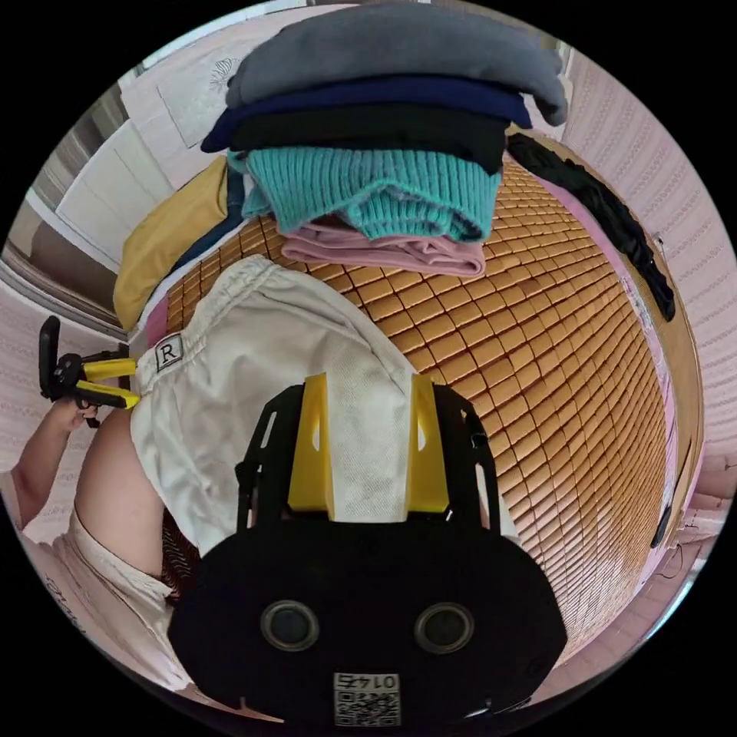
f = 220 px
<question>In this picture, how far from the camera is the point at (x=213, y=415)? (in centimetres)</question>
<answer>I'd estimate 21.5 cm.</answer>
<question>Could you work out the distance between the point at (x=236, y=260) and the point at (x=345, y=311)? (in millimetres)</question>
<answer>Around 202 mm, point to point.</answer>
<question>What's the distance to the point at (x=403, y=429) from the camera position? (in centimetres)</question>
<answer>20.7 cm or so.</answer>
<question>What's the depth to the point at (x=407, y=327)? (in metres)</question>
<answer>I'd estimate 0.230 m.</answer>
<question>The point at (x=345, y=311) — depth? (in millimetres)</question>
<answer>Roughly 224 mm from the viewpoint.</answer>
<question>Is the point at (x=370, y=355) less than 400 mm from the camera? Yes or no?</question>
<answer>yes</answer>
